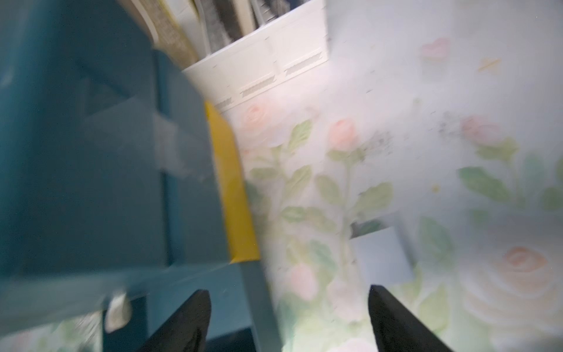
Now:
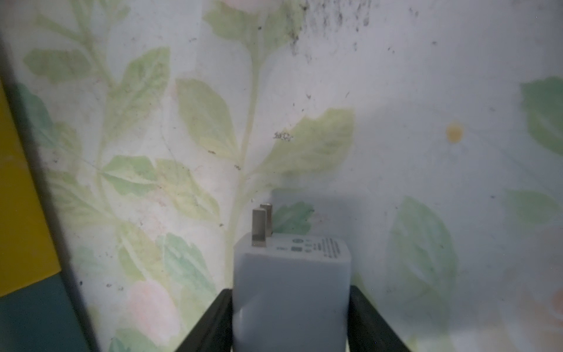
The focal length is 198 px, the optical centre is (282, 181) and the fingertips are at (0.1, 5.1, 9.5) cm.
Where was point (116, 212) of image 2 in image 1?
[286, 231]
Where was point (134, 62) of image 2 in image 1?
[297, 170]
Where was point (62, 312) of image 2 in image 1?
[262, 279]
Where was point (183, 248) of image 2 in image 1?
[318, 246]
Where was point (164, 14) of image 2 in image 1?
[309, 154]
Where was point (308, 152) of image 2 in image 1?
[374, 200]
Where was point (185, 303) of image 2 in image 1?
[320, 275]
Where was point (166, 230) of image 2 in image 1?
[310, 238]
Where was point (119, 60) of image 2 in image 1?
[290, 170]
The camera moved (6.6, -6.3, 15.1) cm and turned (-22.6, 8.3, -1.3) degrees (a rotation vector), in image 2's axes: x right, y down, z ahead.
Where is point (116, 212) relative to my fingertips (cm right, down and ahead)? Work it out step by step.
Match in image 1: (286, 231)
Lens distortion: small
With the camera's turn undone = (286, 231) rotated by (22.6, -8.3, 1.3) degrees = (257, 151)
Parallax in x = 257 - 116 = 141 px
Pixels from centre = 257 - 282 = -25 px
Depth = (focal length * move right - pixels from centre * move ahead) / parallax = (198 * 6.6 - (-25) * 15.1) / 141 = (1306.8 - (-377.5)) / 141 = 1684.3 / 141 = 11.9 cm
Right of the camera ≈ -10.1 cm
Down from the camera ≈ 1.7 cm
Offset = (right, down, depth) - fingertips = (-10.1, 1.7, 11.9) - (0.1, 5.1, 9.5) = (-10.2, -3.4, 2.4) cm
Would closing now pinch that exact spot? no
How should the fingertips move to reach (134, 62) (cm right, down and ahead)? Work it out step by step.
Match in image 1: (297, 170)
Lens distortion: small
With the camera's turn undone = (297, 170) rotated by (22.6, -8.3, 1.3) degrees = (269, 85)
Parallax in x = 269 - 134 = 135 px
Pixels from centre = 269 - 282 = -13 px
Depth = (focal length * move right - pixels from centre * move ahead) / parallax = (198 * 6.6 - (-13) * 15.1) / 135 = (1306.8 - (-196.3)) / 135 = 1503.1 / 135 = 11.1 cm
Right of the camera ≈ -8.4 cm
Down from the camera ≈ -6.2 cm
Offset = (right, down, depth) - fingertips = (-8.4, -6.2, 11.1) - (0.1, 5.1, 9.5) = (-8.5, -11.3, 1.6) cm
Would closing now pinch that exact spot? no
